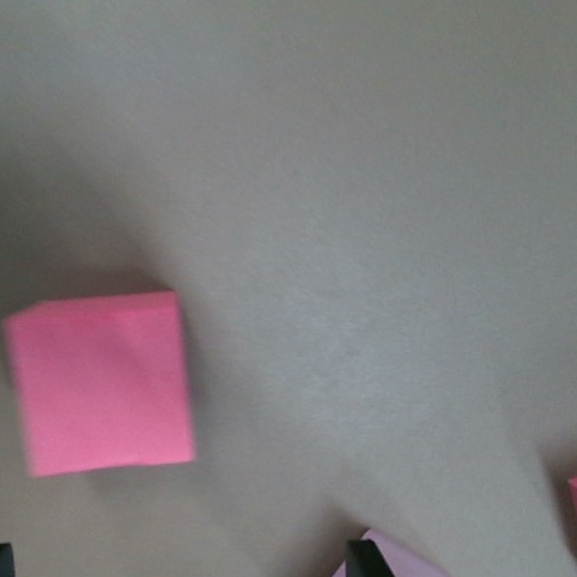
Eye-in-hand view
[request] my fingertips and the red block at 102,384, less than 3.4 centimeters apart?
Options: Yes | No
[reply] No
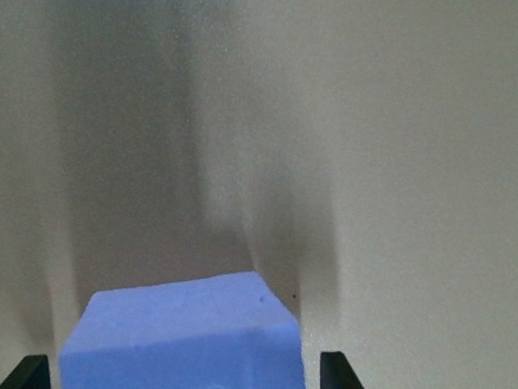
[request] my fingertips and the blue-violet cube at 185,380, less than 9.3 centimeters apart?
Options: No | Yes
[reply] Yes
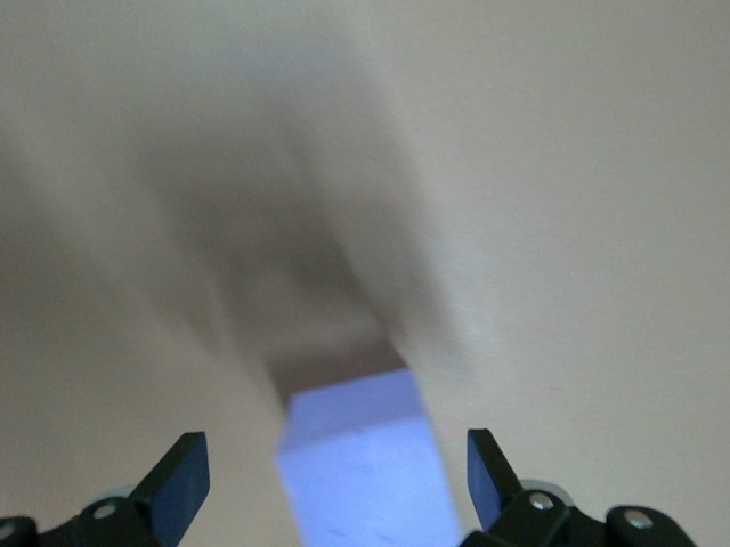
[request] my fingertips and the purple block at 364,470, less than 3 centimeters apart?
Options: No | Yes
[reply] Yes
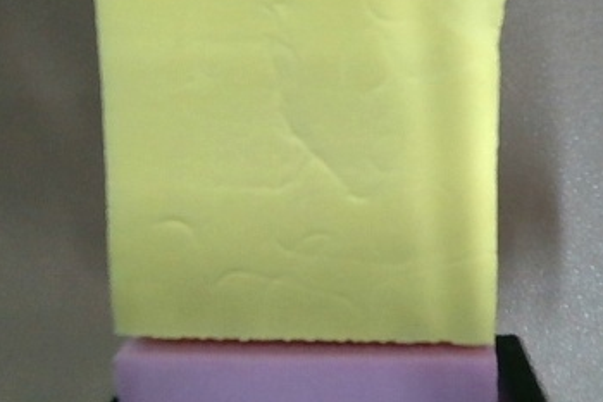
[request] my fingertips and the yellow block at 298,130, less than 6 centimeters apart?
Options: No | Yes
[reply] No
